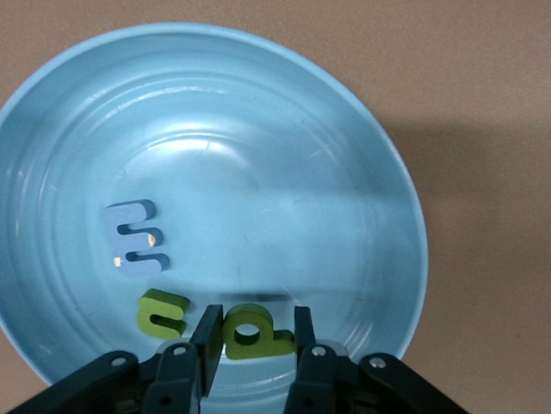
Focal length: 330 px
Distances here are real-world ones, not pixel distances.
Q: If I drew a straight line from the spot at pixel (176, 112) to the spot at pixel (44, 177), how long would it be?
A: Approximately 70 millimeters.
Q: Give me the depth of the plate @ (345, 155).
A: Approximately 142 millimeters.
Q: What is the depth value of the spot at pixel (48, 366)?
A: Approximately 167 millimeters.
Q: The spot at pixel (176, 112) — depth?
A: Approximately 146 millimeters.
